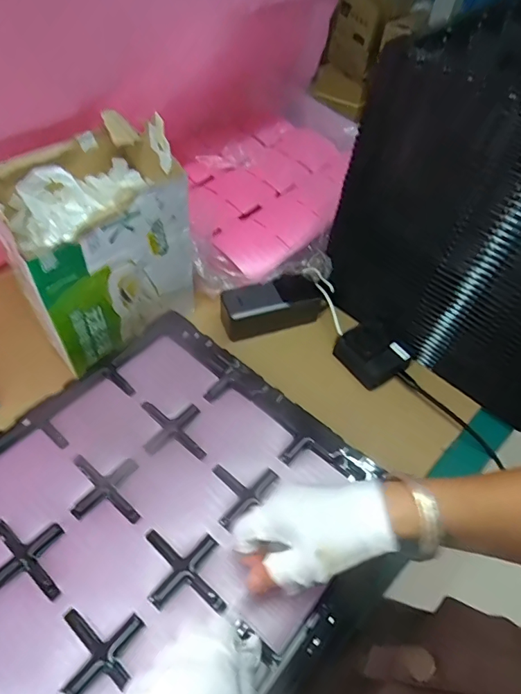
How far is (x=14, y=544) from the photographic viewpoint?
0.40 metres

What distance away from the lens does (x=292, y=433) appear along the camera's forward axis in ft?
1.58

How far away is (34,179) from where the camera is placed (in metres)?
0.49

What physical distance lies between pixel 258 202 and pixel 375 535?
1.755 ft

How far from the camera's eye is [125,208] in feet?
1.52

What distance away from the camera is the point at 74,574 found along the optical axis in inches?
15.43

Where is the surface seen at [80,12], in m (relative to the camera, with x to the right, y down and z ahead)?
(-0.242, -0.450, 0.633)

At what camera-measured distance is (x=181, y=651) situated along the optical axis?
0.32 metres

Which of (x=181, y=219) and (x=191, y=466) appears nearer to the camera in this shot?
(x=191, y=466)

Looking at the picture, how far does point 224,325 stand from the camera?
64.3 centimetres

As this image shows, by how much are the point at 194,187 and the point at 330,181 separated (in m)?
0.22

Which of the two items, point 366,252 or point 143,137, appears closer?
point 143,137

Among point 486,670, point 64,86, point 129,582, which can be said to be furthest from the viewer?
point 64,86

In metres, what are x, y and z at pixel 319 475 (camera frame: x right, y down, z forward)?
(0.057, 0.124, 0.455)

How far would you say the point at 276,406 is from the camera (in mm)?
497

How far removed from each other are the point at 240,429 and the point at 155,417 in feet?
0.28

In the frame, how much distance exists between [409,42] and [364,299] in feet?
1.01

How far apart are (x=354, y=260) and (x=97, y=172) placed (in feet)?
1.12

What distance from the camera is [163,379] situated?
509mm

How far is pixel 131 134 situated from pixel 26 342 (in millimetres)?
280

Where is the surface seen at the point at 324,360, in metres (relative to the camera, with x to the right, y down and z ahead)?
(0.088, 0.018, 0.645)

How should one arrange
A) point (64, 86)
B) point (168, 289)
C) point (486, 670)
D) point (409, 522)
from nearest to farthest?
point (486, 670)
point (409, 522)
point (168, 289)
point (64, 86)

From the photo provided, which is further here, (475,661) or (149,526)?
(149,526)
